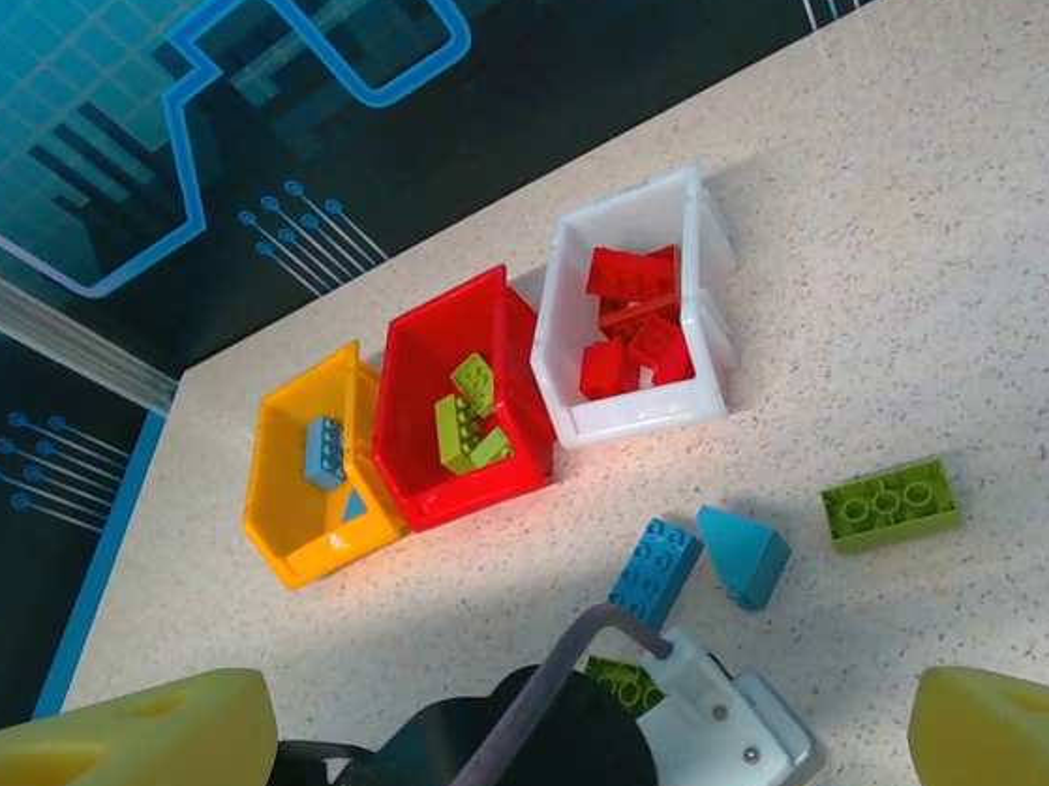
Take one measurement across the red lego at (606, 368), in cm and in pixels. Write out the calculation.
True size ~ 4.0 cm
Endpoints: (581, 374), (635, 362)
Size in pixels = sqrt((635 - 581)**2 + (374 - 362)**2) = 55 px
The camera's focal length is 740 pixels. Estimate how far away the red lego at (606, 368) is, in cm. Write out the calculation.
Distance from the camera = focal length * true size / size in pixels = 740 * 4.0 / 55 = 53.8 cm
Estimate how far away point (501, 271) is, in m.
0.570
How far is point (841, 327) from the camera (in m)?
0.475
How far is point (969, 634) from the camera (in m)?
0.351
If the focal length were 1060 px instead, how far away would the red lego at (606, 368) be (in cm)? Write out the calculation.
Distance from the camera = focal length * true size / size in pixels = 1060 * 4.0 / 55 = 77.1 cm
